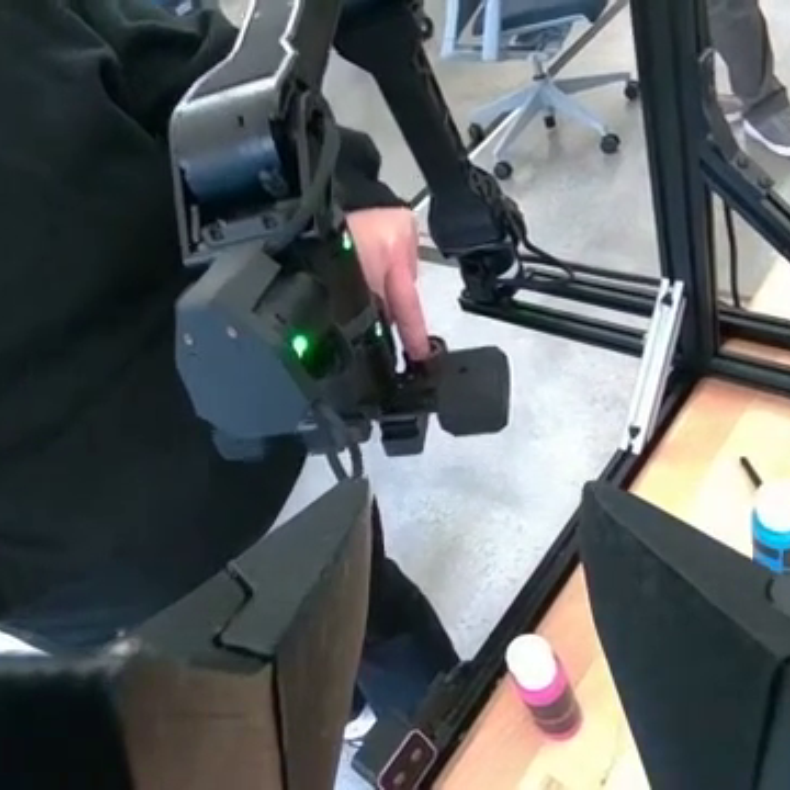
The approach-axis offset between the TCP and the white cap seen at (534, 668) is 24.4 cm.
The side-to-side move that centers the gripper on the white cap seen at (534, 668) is 6.0 cm to the right.
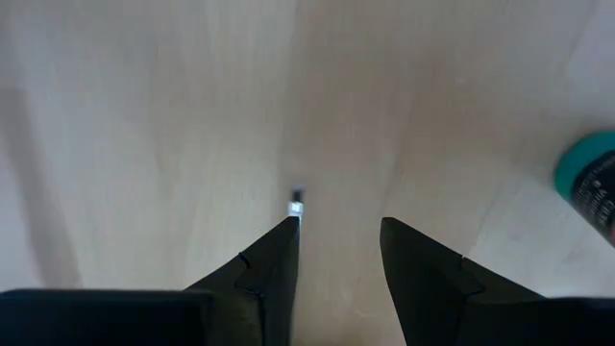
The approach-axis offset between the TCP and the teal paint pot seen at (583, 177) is 1.0 cm.
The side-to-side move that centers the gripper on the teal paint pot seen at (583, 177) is 9.0 cm to the right.
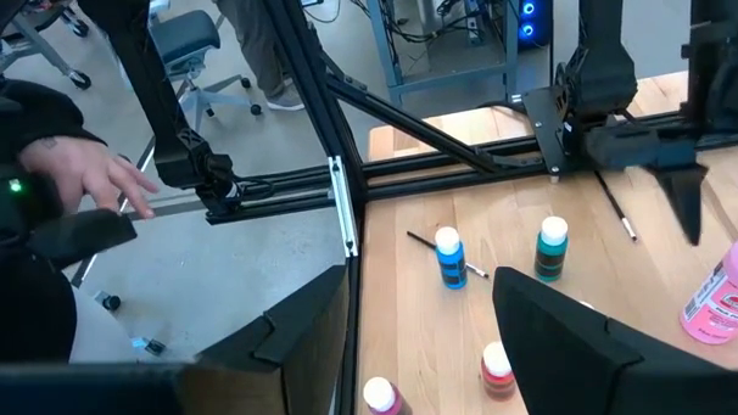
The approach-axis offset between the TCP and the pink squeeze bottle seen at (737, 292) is 20.1 cm.
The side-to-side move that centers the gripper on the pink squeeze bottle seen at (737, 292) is 29.4 cm to the right.
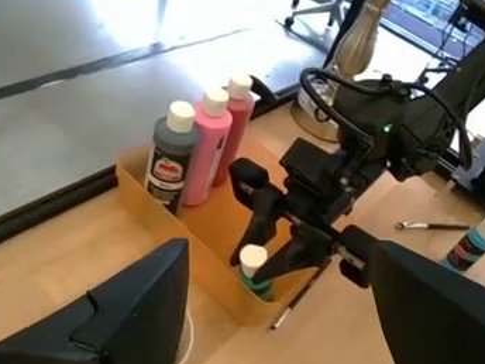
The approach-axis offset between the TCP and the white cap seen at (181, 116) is 36.8 cm.
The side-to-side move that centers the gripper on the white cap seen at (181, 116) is 6.9 cm to the left.
